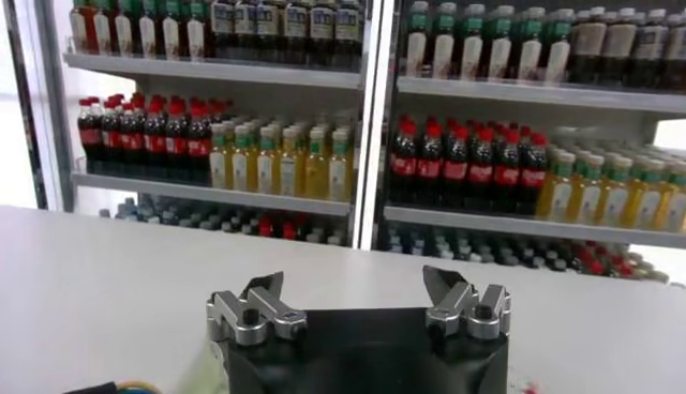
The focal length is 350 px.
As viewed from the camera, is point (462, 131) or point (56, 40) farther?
point (56, 40)

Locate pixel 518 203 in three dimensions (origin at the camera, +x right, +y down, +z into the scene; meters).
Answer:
(0.491, 0.016, 1.002)

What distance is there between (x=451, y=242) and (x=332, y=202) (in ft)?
1.44

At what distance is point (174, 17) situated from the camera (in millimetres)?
1009

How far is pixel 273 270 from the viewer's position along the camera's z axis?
469mm

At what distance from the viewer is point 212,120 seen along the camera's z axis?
108.9cm

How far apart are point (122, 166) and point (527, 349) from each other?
1.21m

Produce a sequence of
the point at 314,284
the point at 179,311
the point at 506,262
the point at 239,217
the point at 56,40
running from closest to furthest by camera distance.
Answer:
the point at 179,311, the point at 314,284, the point at 506,262, the point at 239,217, the point at 56,40

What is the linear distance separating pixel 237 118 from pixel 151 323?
36.40 inches

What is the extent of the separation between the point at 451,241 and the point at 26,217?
1.07 meters

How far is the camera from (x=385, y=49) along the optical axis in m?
0.83

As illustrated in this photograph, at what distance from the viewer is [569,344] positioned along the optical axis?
365 mm

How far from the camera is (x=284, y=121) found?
120.3 centimetres

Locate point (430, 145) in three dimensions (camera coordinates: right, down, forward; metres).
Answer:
(0.237, -0.151, 0.994)

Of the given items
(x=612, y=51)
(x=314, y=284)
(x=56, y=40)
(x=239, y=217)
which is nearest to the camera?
(x=314, y=284)

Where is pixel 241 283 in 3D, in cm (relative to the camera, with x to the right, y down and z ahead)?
(-12.9, 10.4, 43.2)

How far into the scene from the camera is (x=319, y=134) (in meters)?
1.03

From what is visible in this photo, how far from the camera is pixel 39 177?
3.427 feet

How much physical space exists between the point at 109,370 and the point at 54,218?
41.8cm

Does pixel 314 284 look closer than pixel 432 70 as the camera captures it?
Yes

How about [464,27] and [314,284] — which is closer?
[314,284]

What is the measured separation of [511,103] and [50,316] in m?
1.32

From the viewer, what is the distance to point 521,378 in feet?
1.03
